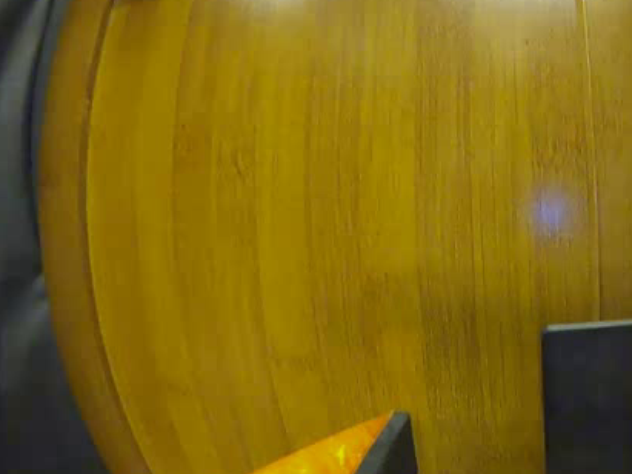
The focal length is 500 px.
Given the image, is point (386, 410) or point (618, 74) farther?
point (386, 410)

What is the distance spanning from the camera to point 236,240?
18.5 centimetres

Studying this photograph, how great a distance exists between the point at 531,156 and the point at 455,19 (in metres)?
0.061

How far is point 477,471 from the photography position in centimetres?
16.2

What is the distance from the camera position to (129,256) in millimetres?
202

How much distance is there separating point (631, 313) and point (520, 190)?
6.2cm

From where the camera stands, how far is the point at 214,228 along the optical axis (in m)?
0.187

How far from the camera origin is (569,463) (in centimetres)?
12.8

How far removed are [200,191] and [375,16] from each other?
0.098 metres

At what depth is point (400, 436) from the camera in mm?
143

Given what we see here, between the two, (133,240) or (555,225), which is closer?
(555,225)

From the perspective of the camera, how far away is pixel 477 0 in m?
0.147

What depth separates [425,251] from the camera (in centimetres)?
16.1

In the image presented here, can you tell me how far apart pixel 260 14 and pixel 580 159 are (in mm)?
136

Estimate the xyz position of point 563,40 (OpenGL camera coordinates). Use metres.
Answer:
(0.079, 0.076, -0.138)

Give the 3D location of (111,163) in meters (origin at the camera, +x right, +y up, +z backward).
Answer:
(-0.093, 0.032, -0.203)

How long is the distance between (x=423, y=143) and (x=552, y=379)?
0.096 metres

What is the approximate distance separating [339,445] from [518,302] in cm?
7.9

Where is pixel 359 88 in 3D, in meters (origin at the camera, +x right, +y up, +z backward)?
(0.013, 0.058, -0.164)

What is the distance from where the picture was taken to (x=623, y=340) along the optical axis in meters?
0.122

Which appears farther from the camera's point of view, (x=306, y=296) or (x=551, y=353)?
(x=306, y=296)
